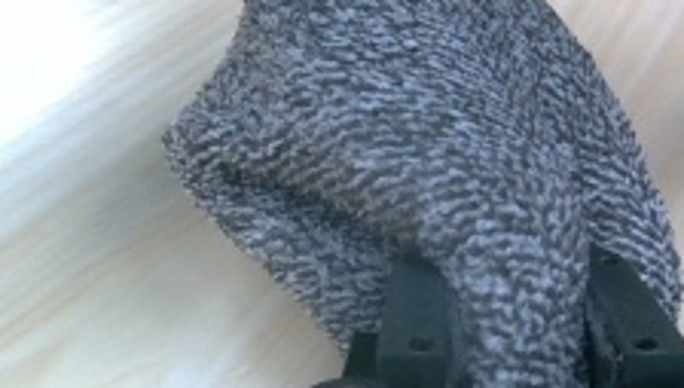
Prompt: Let me know the depth of the grey knitted cloth at (438, 151). Answer in centimeters. Tell me briefly.
Response: It's about 9.0 centimetres away.

Prompt: Quick check: how far is the grey knitted cloth at (438, 151) from the point at (462, 316)? Answer in centimeters. Tell me briefly.
Response: roughly 2.3 centimetres

Prompt: If you measured straight from the point at (196, 80) to the point at (19, 47) with a ruler, what would you get? Answer in centimeters. Tell me briefly.
Response: Around 5.3 centimetres.

Prompt: From where the camera stands, is the point at (386, 120) or the point at (120, 108) closer? Tell me briefly.
Response: The point at (386, 120), by the look of it.

Prompt: Estimate the distance that separates the point at (630, 279) and the point at (111, 139). Answer in centimeters. Tell me briefly.
Response: roughly 15.6 centimetres

Prompt: Kindly provide the distance between the point at (386, 120) and the point at (120, 108). Answer in centimeters. Tell me briefly.
Response: It comes to 13.3 centimetres.

